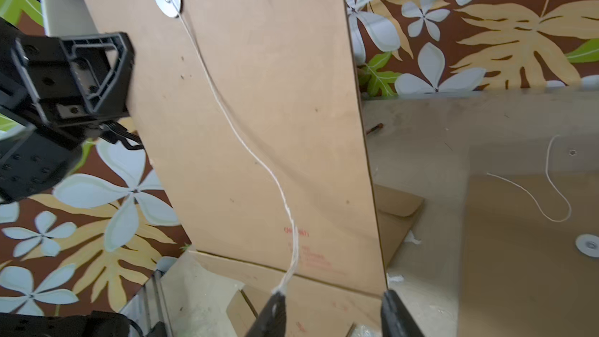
The round disc at 590,244 on the left side of the tool? Answer yes or no.
=> no
How far forward until the jaws are level with the round disc at 590,244?
=> 13.6cm
